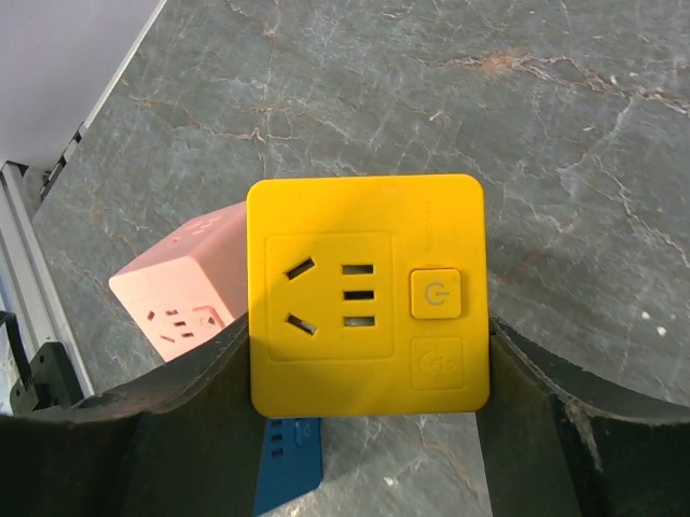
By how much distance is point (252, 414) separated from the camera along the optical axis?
11.8cm

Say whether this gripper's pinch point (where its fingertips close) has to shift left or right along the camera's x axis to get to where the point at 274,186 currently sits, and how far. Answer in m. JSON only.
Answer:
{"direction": "left", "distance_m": 0.026}

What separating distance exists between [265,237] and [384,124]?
147mm

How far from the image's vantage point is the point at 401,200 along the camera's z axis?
112 millimetres

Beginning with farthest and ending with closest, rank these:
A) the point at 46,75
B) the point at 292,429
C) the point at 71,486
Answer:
the point at 46,75, the point at 292,429, the point at 71,486

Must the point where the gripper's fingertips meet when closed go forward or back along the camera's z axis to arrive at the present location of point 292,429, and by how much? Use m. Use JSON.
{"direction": "forward", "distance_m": 0.067}

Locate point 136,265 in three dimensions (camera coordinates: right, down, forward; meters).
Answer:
(-0.091, 0.003, 0.210)

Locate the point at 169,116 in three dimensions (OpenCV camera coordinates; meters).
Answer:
(-0.126, -0.102, 0.345)

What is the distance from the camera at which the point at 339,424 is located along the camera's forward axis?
232mm

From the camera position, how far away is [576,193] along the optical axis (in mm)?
185

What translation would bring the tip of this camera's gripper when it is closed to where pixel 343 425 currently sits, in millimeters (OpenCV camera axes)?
(-9, 66, 81)

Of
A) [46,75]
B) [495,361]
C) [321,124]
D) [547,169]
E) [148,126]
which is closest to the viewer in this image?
[495,361]

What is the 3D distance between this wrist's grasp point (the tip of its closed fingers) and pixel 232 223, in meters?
0.090

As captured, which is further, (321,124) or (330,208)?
(321,124)

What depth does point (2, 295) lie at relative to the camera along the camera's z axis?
1.426 feet

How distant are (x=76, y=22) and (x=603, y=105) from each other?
1.434 feet

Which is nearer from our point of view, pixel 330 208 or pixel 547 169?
pixel 330 208

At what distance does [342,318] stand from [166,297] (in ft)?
0.385

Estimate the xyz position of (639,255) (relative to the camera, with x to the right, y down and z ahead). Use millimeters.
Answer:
(112, -1, 169)

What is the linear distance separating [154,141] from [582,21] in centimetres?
28.9

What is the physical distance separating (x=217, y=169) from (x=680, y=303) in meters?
0.263

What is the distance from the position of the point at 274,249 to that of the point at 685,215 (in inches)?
5.93

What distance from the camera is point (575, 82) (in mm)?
191

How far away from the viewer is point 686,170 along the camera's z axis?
164 millimetres

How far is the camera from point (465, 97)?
0.218 meters

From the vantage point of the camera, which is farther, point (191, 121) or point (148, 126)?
point (148, 126)

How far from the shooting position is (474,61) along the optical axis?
8.58 inches
